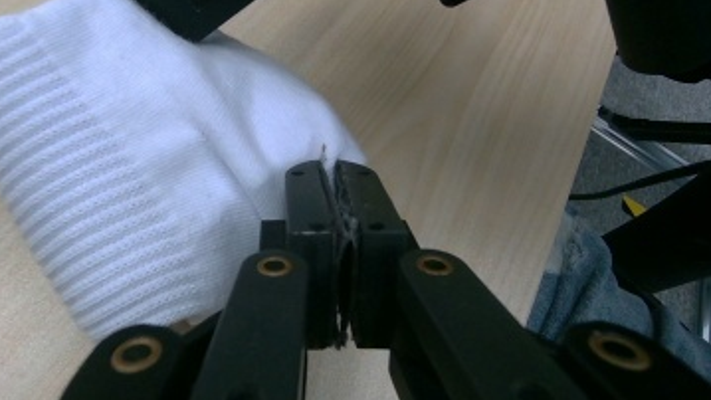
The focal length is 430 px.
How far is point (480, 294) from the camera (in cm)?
6.2
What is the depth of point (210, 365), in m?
0.05
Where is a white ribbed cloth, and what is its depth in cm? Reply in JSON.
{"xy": [139, 131], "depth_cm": 9.3}
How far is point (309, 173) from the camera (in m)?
0.09
